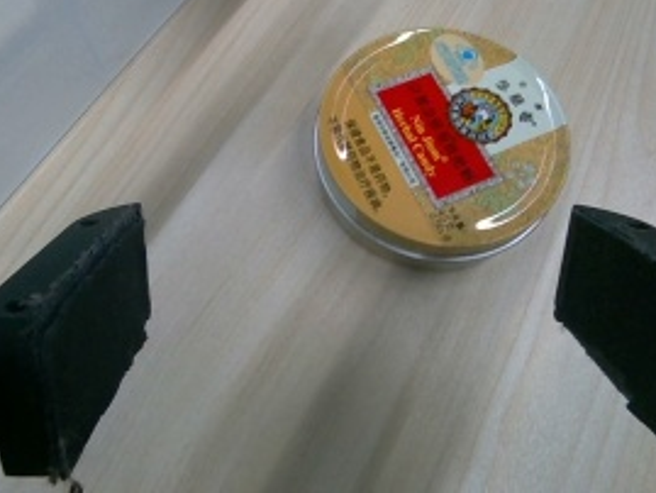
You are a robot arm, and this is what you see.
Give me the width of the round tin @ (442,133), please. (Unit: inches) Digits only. 2.8
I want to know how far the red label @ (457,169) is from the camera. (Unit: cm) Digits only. 14.2
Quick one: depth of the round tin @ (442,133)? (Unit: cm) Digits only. 14.7
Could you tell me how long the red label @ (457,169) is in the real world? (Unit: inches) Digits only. 1.4
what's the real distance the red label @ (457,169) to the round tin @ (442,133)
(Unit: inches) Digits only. 0.5
